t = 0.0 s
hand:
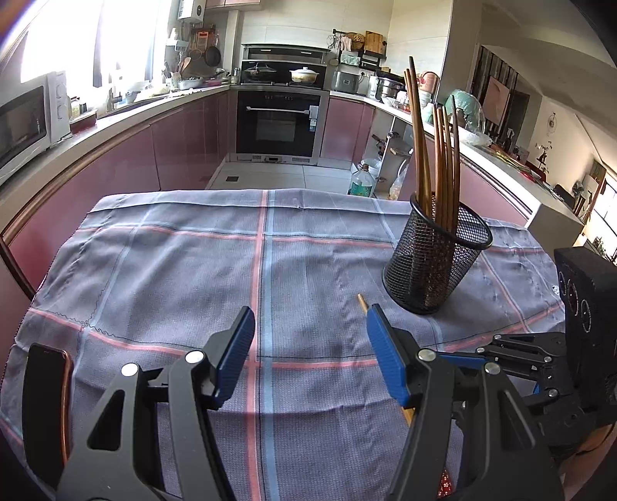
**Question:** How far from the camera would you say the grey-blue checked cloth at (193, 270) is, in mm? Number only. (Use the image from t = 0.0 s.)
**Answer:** 220

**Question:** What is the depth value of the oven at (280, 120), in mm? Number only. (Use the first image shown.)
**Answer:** 1972

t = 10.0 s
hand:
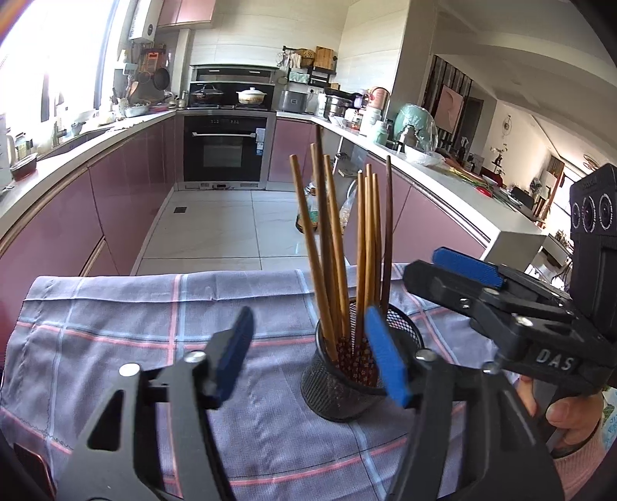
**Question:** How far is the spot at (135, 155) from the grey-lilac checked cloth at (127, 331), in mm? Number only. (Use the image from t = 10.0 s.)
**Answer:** 1259

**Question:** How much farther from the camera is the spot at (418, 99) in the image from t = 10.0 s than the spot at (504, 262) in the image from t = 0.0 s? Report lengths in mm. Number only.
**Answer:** 1093

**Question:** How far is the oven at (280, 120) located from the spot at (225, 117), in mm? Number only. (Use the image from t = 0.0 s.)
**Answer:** 515

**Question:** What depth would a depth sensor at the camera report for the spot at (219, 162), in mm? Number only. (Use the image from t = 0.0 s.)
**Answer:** 1906

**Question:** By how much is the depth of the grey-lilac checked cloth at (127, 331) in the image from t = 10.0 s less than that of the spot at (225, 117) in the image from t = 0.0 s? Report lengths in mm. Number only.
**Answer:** 1602

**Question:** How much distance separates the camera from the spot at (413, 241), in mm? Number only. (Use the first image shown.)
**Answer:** 199

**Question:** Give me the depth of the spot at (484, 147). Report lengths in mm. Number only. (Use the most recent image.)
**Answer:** 3396

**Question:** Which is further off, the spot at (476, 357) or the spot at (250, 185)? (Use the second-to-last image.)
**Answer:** spot at (250, 185)

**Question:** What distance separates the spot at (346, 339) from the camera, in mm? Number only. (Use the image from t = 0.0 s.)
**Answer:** 191

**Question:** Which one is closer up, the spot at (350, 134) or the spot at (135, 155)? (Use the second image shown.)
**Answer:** spot at (135, 155)

